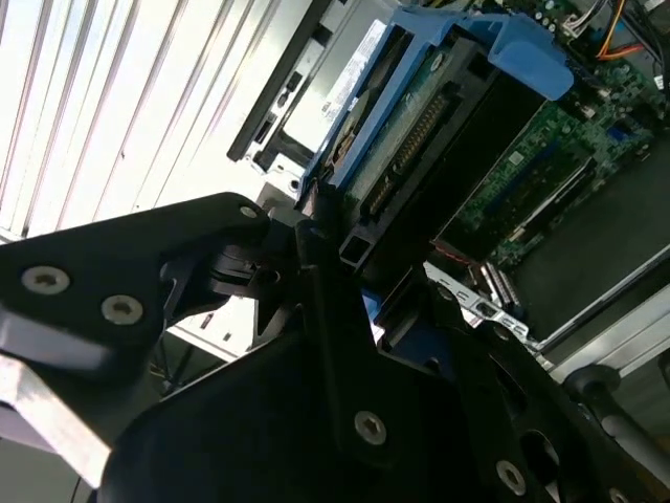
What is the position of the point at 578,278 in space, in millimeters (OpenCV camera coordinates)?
(243, 28, 409)

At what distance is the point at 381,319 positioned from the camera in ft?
0.438

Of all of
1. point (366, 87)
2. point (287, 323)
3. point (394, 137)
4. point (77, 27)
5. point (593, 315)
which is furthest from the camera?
point (77, 27)

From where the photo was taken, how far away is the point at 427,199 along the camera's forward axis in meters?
0.123

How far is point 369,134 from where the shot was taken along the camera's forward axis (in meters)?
0.149

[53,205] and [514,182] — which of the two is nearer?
[514,182]

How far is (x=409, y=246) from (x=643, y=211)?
1.226ft

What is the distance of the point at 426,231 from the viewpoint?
0.421 feet

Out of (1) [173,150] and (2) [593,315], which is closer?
(2) [593,315]

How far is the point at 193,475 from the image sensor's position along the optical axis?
2.10 inches

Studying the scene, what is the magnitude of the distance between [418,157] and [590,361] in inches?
25.75

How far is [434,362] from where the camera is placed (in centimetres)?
10.1

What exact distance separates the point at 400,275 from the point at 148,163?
468mm

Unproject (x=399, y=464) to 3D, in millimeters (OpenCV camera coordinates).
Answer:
(10, 34, 65)

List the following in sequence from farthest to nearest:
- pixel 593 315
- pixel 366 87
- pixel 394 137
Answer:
pixel 593 315 > pixel 366 87 > pixel 394 137

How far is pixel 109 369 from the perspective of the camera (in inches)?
2.51

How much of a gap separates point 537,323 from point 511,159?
0.180m

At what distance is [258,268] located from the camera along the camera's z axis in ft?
0.360

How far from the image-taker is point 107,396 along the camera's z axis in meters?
0.064

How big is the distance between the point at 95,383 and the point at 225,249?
4.5 centimetres

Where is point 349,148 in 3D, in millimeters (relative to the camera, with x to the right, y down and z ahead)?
(7, -42, 174)

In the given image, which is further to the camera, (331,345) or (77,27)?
(77,27)

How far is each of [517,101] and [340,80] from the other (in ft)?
0.692
